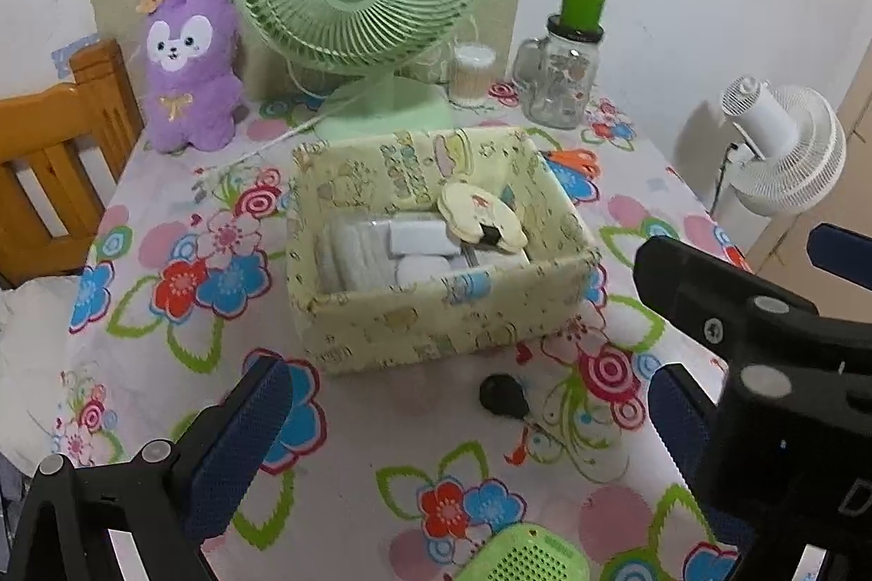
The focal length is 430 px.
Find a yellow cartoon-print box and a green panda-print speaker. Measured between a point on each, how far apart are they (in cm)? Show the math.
Yellow cartoon-print box: pixel (475, 308), depth ≈ 26.7 cm
Green panda-print speaker: pixel (526, 578), depth ≈ 20.4 cm
Offset in the image plane ≈ 16.8 cm
Depth offset = 26.7 - 20.4 = 6.3 cm
Straight-line distance = √(offset in the image plane² + depth offset²) = √(16.8² + 6.3²) = 17.9 cm
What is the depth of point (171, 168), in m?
0.428
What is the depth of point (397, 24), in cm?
32.6
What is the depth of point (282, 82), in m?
0.533
